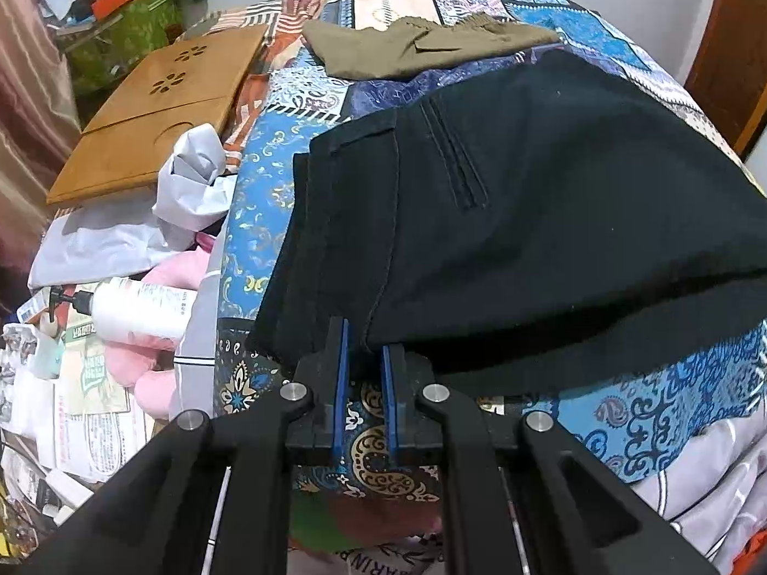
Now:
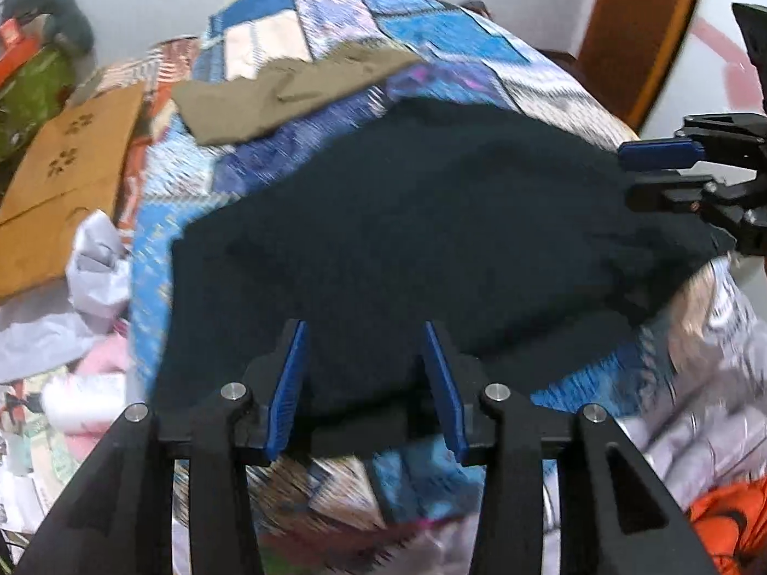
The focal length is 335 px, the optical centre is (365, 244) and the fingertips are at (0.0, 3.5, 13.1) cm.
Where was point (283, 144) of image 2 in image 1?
[422, 84]
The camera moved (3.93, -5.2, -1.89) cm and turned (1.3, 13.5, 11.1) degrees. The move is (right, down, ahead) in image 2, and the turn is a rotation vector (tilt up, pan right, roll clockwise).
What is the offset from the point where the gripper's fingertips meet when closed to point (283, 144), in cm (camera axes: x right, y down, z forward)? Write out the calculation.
Match in image 1: (422, 84)
Lens distortion: too large to triangulate
Estimated depth ~ 34.1 cm
Right of the camera ~ -8.8 cm
Down from the camera ~ -10.8 cm
Offset = (right, down, depth) - fingertips = (-8.8, -10.8, 34.1) - (0.0, 3.5, 13.1) = (-8.8, -14.3, 21.0) cm
Between the fingers? no
